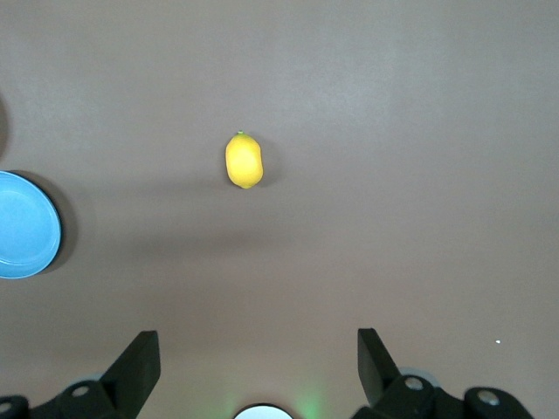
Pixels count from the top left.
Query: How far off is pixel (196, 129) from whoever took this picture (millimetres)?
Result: 570
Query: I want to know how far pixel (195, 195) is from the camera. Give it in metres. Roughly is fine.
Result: 0.60
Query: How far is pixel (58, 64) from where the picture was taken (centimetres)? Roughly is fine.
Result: 55
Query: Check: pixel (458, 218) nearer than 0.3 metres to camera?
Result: No
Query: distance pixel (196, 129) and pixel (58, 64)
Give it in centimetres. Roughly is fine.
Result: 25
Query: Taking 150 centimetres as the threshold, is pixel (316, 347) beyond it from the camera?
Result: No
